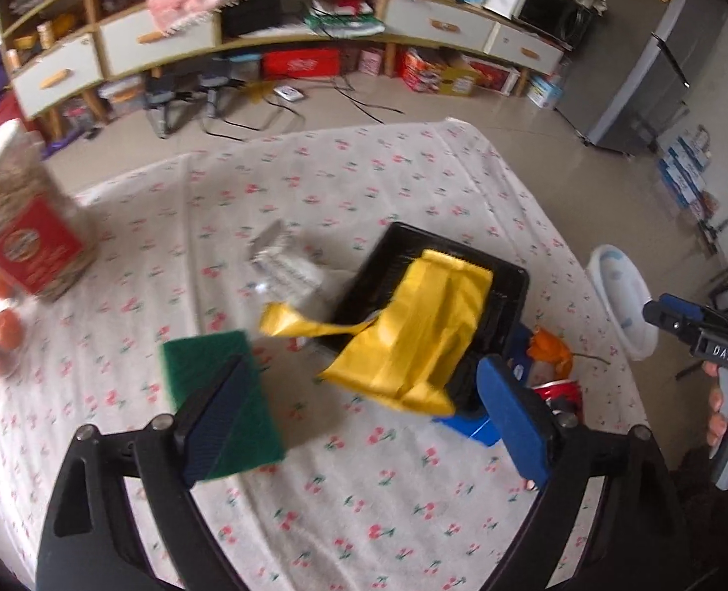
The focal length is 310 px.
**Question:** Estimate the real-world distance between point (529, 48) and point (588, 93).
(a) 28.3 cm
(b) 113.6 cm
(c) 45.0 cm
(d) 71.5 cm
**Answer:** (c)

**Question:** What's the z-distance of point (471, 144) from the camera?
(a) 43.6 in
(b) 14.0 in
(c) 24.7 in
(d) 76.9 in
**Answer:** (b)

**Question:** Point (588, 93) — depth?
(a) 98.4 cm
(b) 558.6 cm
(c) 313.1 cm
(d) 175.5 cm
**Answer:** (a)

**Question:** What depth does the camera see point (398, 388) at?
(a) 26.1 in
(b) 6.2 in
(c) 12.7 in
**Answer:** (b)

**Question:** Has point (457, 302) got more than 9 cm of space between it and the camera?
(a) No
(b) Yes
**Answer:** (b)

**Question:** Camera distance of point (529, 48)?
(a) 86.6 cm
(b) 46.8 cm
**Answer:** (a)

